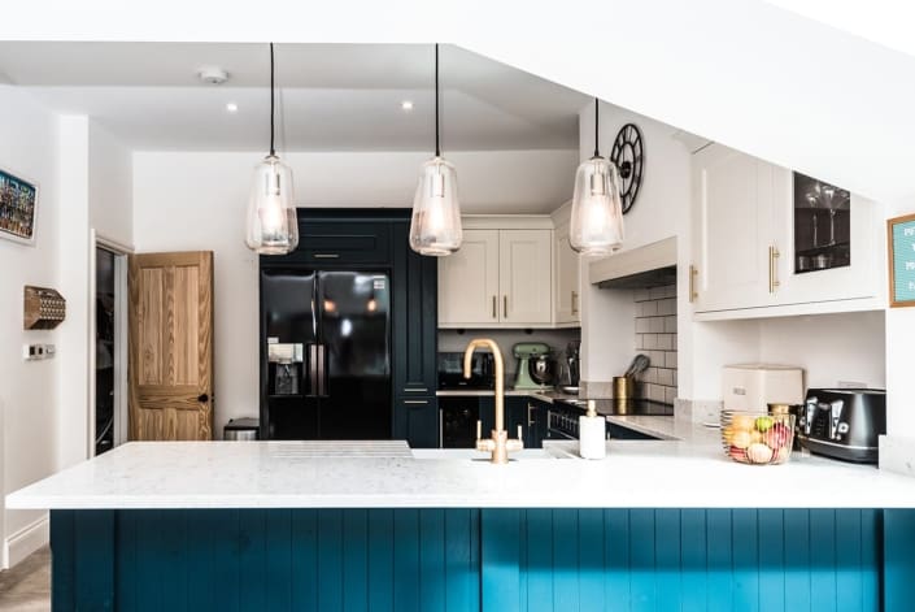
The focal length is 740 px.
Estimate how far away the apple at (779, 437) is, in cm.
219.3
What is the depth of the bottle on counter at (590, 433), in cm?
232.6
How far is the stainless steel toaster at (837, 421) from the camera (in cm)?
225.0
